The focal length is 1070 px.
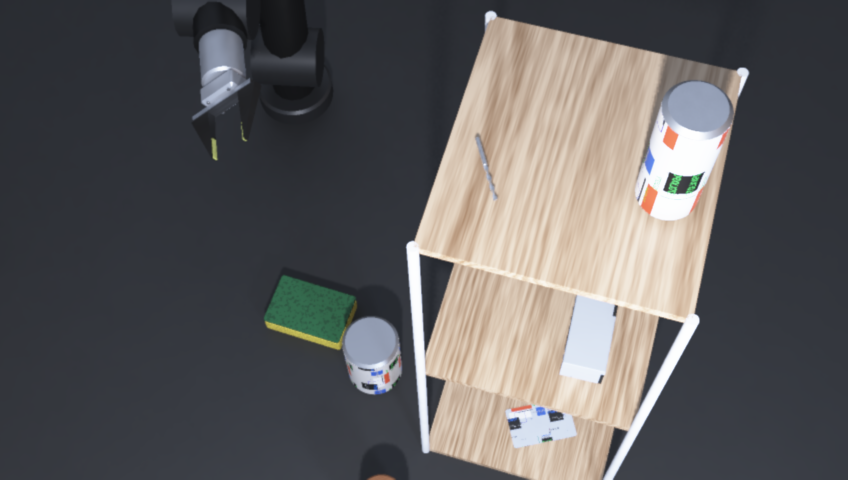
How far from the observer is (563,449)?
1.426m

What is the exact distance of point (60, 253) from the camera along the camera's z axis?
1582 mm

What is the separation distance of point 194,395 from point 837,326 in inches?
35.54

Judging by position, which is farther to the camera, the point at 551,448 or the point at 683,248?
the point at 551,448

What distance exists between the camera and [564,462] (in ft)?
4.653

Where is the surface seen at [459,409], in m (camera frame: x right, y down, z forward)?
(0.048, 0.230, 1.454)

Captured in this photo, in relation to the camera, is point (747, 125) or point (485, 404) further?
point (747, 125)

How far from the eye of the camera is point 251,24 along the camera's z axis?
55.10 inches

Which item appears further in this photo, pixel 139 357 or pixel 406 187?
pixel 406 187

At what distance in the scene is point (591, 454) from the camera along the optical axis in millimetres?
1422

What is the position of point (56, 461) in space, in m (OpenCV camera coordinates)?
(-0.494, 0.298, 1.441)

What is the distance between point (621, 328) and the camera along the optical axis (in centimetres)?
117.9

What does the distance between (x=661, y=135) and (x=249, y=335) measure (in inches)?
33.72

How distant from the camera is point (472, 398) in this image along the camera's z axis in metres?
1.460

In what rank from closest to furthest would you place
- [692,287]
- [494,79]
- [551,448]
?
[692,287], [494,79], [551,448]

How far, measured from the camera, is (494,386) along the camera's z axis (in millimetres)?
1152

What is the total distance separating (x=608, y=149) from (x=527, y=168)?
0.241 feet

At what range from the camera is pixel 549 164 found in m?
0.926

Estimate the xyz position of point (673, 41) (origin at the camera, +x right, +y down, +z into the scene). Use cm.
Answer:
(40.3, -32.1, 173.3)

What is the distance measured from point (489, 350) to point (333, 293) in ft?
1.302

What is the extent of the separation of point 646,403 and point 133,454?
0.741 metres

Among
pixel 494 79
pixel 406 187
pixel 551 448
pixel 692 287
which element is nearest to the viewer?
pixel 692 287

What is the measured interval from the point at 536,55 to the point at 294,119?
29.34 inches
